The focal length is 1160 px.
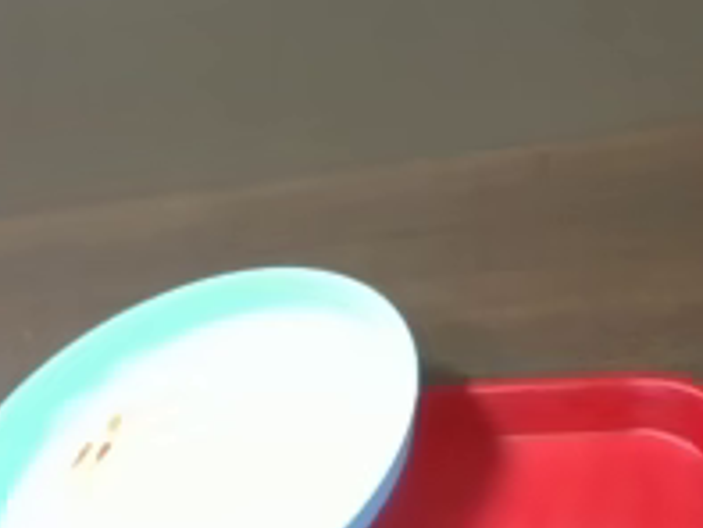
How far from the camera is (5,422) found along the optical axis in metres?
0.482

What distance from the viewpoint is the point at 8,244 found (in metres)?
0.748

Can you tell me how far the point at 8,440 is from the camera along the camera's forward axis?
1.571 feet

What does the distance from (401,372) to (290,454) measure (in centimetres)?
5.6

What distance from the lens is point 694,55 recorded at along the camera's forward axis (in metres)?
0.574

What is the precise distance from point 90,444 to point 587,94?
0.307 m

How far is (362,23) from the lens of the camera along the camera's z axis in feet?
2.056

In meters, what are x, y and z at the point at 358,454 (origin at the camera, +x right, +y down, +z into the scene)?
(0.004, 0.067, 0.419)

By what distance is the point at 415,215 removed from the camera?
0.604 meters

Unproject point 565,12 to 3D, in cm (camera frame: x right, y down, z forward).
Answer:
(11.2, -13.0, 58.4)

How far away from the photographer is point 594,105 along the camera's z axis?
60.8 centimetres

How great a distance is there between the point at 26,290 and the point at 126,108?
124 mm

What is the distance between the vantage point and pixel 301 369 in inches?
18.73

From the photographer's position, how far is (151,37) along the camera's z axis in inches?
26.60

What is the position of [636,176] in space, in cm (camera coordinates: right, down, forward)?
(14.2, -4.3, 56.2)
